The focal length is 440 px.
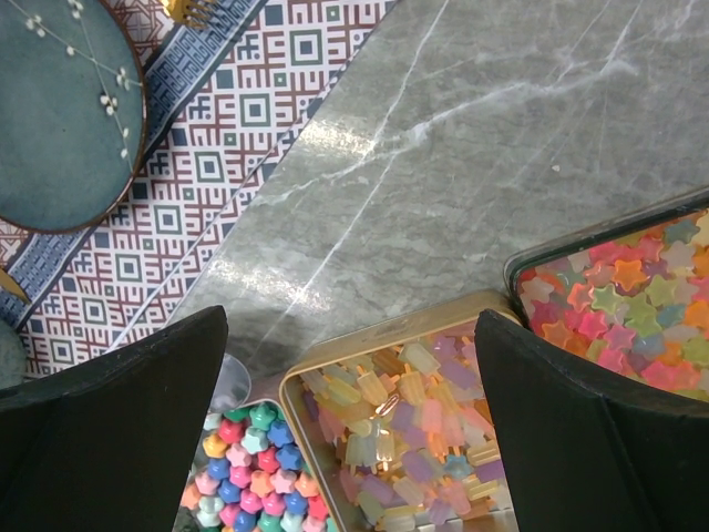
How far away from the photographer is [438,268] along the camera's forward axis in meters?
0.34

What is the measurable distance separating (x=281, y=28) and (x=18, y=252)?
333 mm

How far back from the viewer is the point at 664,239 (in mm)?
294

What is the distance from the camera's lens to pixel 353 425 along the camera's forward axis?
36.2 centimetres

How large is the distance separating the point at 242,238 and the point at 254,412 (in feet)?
0.50

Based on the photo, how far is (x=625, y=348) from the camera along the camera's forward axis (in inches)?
12.12

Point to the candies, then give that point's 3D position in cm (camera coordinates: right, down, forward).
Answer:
(399,443), at (3.0, 14.8, 35.7)

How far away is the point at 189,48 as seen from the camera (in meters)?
0.35

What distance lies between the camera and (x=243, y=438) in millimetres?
386

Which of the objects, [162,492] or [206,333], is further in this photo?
[206,333]

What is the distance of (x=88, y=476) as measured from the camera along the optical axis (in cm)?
7.7

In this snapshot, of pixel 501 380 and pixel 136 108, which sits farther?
pixel 136 108

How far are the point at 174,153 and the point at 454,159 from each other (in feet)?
0.77

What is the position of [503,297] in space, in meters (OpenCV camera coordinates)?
(0.104, 0.025, 0.321)

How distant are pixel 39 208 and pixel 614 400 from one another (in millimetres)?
458

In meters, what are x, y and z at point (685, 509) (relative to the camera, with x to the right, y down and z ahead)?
(0.043, 0.032, 0.057)

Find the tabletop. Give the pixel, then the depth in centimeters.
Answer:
(443, 166), 32.6 centimeters

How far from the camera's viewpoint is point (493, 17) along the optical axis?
0.30 meters

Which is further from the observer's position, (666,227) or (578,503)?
(666,227)
